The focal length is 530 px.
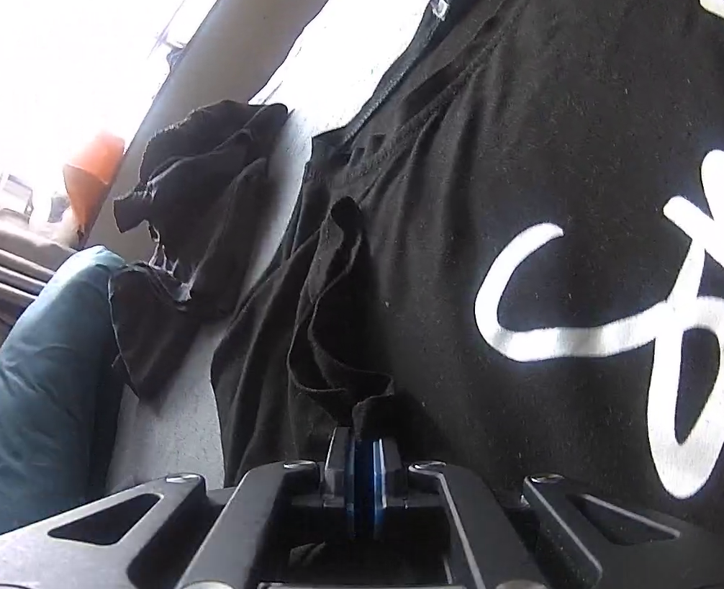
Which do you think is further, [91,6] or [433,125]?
[91,6]

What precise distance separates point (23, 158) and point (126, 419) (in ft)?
5.81

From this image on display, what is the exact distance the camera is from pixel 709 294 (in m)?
0.10

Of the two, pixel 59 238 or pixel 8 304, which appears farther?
pixel 59 238

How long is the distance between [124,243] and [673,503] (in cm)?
148.0

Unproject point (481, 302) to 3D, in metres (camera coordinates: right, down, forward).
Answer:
(0.037, 0.002, 0.165)

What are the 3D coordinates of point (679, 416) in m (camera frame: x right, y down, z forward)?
(0.069, 0.026, 0.099)

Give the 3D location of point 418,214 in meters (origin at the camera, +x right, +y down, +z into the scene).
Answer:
(0.023, -0.033, 0.218)

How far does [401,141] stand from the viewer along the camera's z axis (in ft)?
0.84

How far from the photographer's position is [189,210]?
16.84 inches

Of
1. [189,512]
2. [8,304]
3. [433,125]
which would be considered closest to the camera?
[189,512]

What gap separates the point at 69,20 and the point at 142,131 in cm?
81.6

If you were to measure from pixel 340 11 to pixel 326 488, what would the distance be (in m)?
0.56

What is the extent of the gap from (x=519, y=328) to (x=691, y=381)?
0.06 m

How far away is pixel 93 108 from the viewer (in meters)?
1.74

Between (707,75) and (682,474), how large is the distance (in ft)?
0.35

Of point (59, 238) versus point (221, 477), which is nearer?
point (221, 477)

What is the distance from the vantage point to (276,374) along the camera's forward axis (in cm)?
25.8

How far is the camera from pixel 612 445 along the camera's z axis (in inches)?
4.36

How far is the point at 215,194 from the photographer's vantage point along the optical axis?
1.384 feet

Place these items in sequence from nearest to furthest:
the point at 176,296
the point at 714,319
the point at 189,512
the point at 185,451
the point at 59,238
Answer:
1. the point at 189,512
2. the point at 714,319
3. the point at 185,451
4. the point at 176,296
5. the point at 59,238

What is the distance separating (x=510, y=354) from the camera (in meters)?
0.15

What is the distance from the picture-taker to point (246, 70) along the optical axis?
122.5cm
